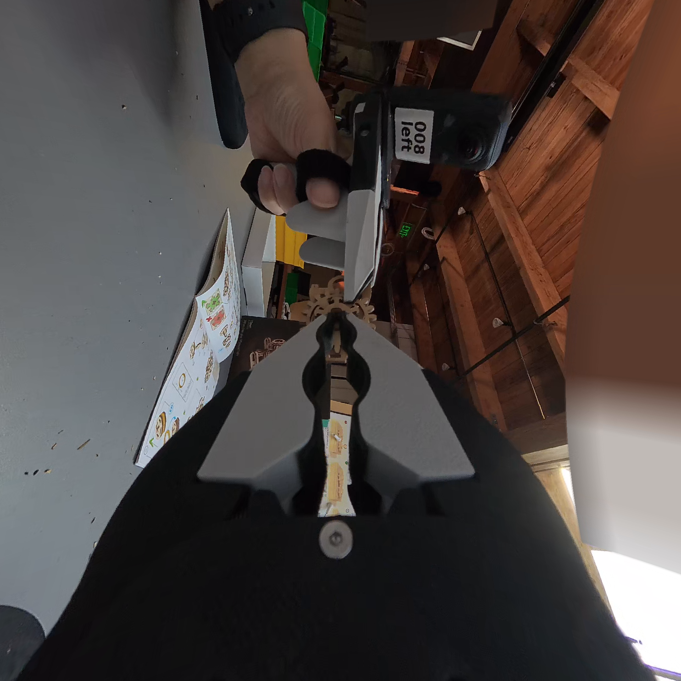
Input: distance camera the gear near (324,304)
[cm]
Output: 16.6
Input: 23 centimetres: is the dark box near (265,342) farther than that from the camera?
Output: yes
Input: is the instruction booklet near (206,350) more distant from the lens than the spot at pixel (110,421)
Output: yes
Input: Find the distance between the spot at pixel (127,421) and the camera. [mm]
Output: 189
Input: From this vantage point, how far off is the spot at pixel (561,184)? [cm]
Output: 308.5
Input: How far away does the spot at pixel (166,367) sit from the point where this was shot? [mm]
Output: 241
